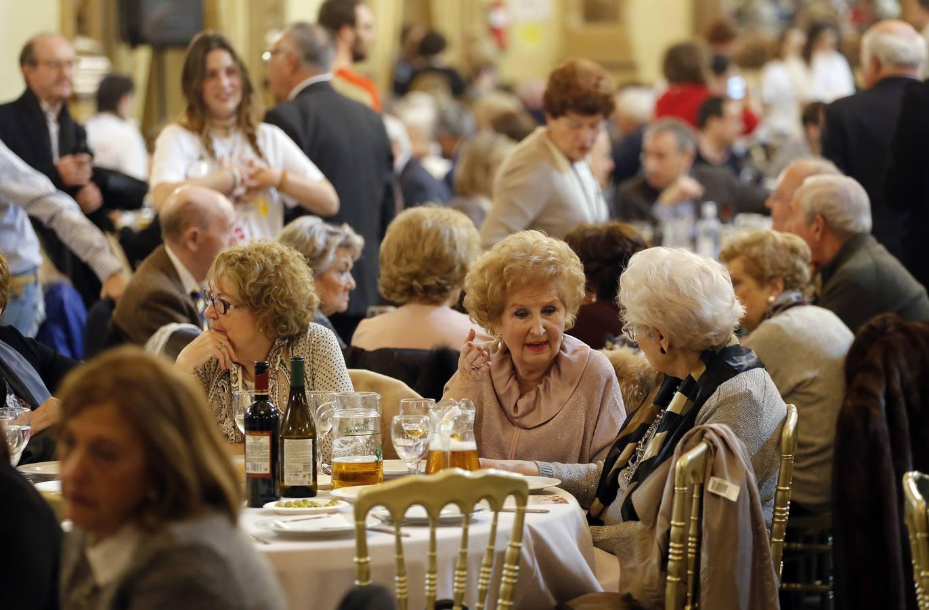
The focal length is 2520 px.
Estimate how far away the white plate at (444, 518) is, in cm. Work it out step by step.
Endpoints: (369, 513), (486, 510)
Physical size ≈ 22.2 cm
Size in pixels = √((486 - 369)² + (513 - 510)²) = 117 px
Distance = focal length × physical size / size in pixels = 2520 × 22.2 / 117 = 478.2 cm
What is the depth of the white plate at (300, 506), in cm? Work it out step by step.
Endpoints: (262, 508), (349, 503)
Physical size ≈ 16.9 cm
Size in pixels = √((349 - 262)² + (508 - 503)²) = 87 px
Distance = focal length × physical size / size in pixels = 2520 × 16.9 / 87 = 489.5 cm
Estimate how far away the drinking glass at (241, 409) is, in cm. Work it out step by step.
Endpoints: (242, 390), (242, 433)
Physical size ≈ 9.4 cm
Size in pixels = 433 - 390 = 43 px
Distance = focal length × physical size / size in pixels = 2520 × 9.4 / 43 = 550.9 cm
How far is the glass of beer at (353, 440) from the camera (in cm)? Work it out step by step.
Endpoints: (357, 392), (357, 485)
Physical size ≈ 20.1 cm
Size in pixels = 485 - 392 = 93 px
Distance = focal length × physical size / size in pixels = 2520 × 20.1 / 93 = 544.6 cm
